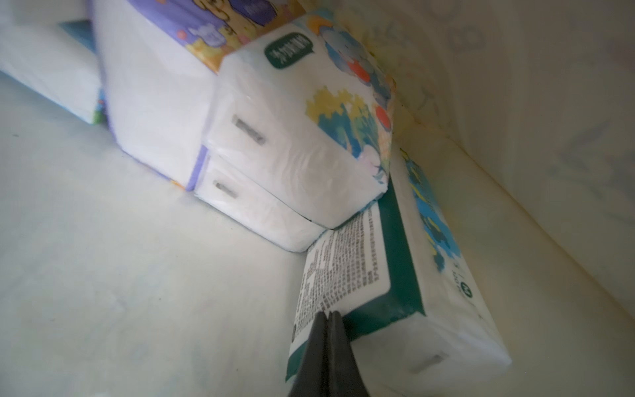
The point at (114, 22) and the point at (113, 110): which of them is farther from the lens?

the point at (113, 110)

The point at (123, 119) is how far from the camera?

0.116 m

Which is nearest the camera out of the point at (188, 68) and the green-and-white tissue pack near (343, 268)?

the point at (188, 68)

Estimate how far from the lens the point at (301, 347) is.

0.115 m

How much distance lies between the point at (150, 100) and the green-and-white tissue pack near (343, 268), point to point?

0.125 m

